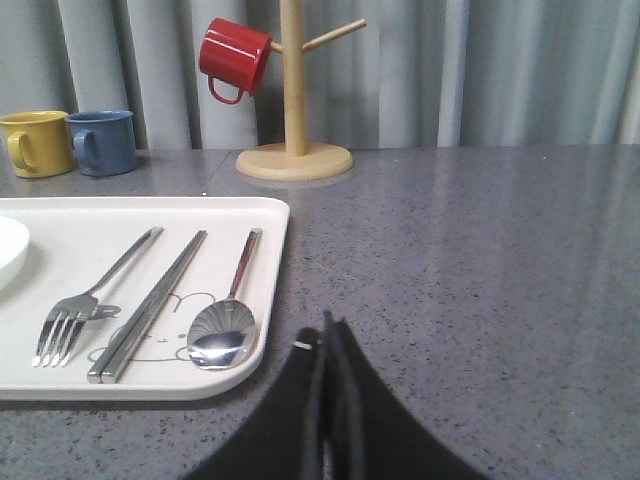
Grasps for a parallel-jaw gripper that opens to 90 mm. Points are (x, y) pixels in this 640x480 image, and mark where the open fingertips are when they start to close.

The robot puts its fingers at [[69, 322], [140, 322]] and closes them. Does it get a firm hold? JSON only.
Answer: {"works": false, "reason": "finger_hits_object"}

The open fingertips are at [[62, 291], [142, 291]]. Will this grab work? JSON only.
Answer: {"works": false, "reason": "misses"}

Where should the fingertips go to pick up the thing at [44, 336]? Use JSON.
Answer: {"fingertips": [[37, 325], [108, 325]]}

